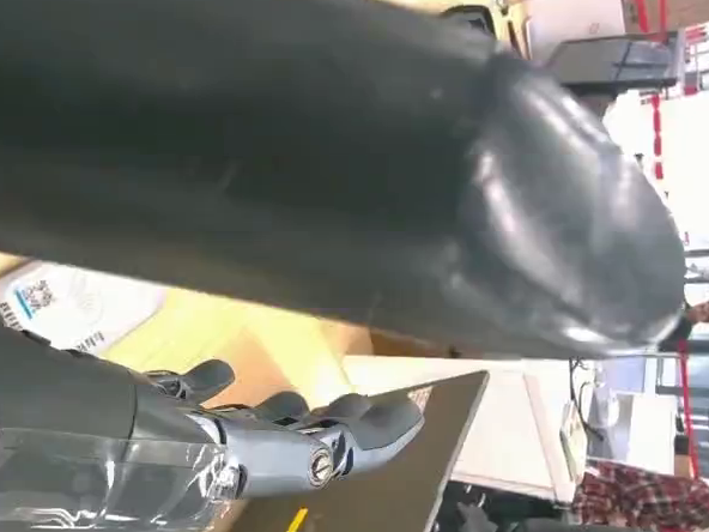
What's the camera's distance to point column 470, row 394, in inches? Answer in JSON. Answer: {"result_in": 16.9}
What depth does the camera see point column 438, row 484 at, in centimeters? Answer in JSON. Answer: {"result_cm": 36.7}
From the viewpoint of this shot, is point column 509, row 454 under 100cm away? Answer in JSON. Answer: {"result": true}
